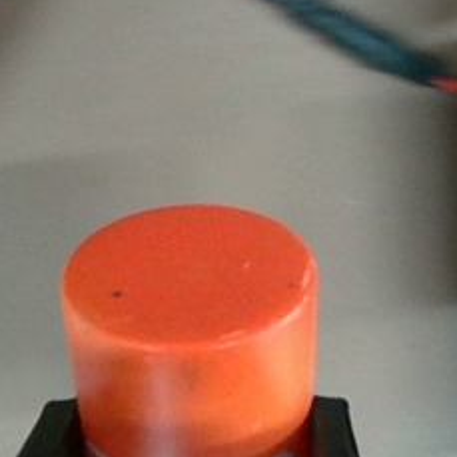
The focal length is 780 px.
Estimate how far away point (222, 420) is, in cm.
12.5
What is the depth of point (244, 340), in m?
0.121
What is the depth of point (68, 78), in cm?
22.6
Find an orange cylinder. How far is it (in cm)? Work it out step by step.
Position in the image: (188, 300)
Edges: (80, 412), (308, 412)
Span in the image = 308 - 80 = 228 px
Physical span ≈ 4.0 cm
Distance = focal length × physical span / span in the image = 780 × 4.0 / 228 = 13.7 cm
